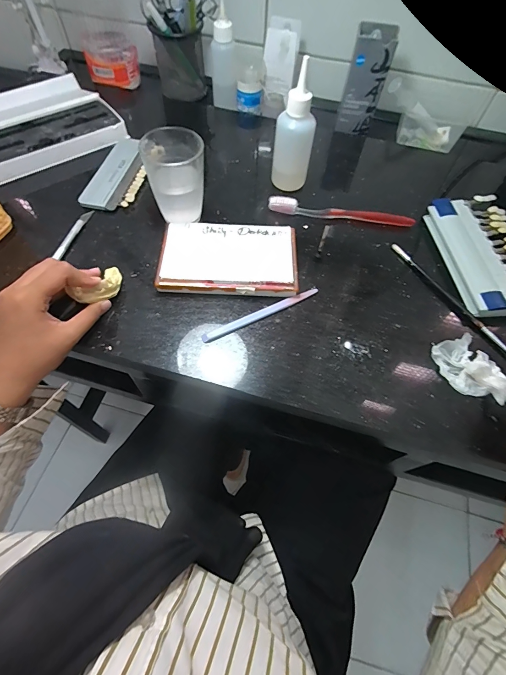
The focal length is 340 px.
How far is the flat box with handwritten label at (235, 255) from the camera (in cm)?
39.2
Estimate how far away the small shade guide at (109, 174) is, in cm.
46.8
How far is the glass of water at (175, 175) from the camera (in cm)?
39.5
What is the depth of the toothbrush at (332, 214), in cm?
44.7
